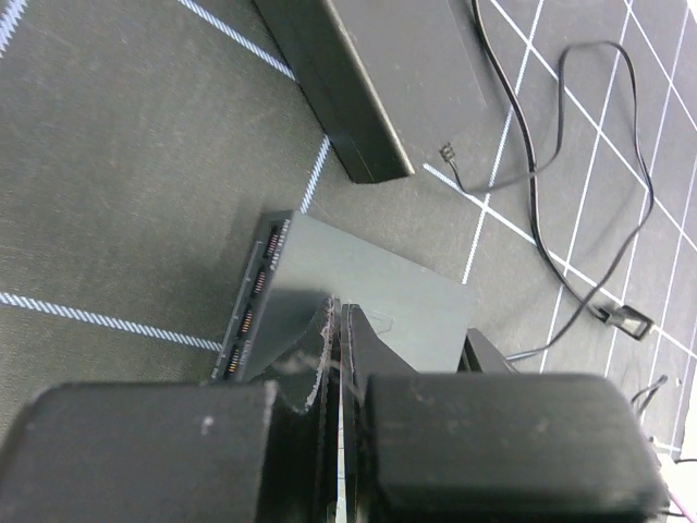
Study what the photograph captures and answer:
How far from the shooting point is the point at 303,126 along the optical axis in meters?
0.172

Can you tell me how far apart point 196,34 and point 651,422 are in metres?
0.512

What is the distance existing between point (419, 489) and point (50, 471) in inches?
1.02

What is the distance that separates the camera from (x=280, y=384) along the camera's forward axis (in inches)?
3.16

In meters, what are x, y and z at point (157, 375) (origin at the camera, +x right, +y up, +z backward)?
(-0.066, -0.038, -0.145)

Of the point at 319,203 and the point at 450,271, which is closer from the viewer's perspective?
the point at 319,203

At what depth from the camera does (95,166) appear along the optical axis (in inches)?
5.12

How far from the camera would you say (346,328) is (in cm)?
11.8

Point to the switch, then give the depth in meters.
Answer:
[381,300], 0.167 meters

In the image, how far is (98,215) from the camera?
0.432 feet

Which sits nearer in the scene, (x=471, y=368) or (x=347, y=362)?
(x=347, y=362)

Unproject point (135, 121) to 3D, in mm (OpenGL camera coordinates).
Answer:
(-69, 46, -136)

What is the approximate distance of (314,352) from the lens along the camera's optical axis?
0.098 meters

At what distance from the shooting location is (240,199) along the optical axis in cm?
15.8

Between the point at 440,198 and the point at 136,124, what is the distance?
0.144 m

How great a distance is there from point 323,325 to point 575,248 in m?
0.257

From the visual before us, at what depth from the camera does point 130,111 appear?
13.5 cm

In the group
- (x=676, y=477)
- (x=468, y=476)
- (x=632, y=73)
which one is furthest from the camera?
(x=676, y=477)
